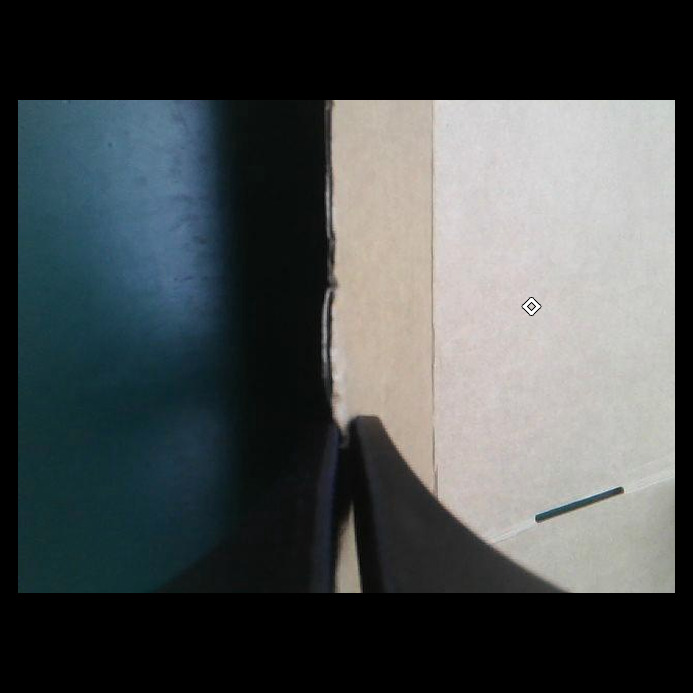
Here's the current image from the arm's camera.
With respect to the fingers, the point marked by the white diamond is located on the right.
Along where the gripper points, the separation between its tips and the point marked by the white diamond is 11.6 cm.
